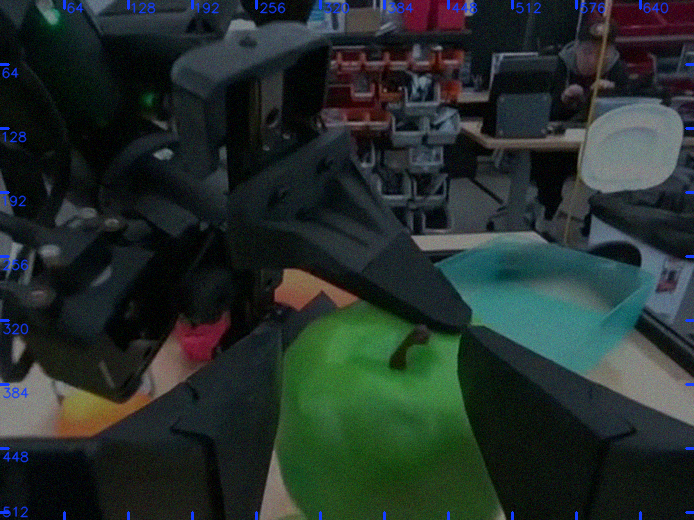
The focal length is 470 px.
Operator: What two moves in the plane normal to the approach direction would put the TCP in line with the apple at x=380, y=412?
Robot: 0.005 metres to the right / 0.025 metres down.
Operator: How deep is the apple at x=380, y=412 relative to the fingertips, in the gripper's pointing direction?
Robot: 0.006 metres.
